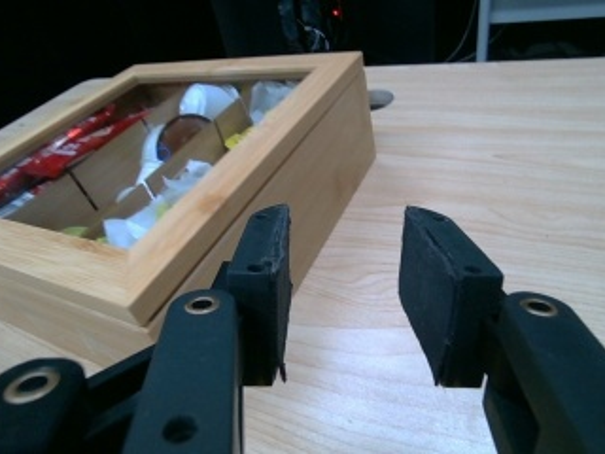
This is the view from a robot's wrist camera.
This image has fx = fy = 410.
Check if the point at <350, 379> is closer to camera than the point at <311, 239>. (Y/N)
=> Y
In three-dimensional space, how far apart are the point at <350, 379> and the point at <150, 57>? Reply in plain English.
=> Just about 156.3 cm.
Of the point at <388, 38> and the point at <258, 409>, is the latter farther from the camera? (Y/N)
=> N
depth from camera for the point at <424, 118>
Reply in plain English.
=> Close to 36.6 cm.
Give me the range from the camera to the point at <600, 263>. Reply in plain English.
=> The point at <600, 263> sits about 21.2 cm away.
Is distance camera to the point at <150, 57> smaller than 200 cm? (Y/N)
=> Y
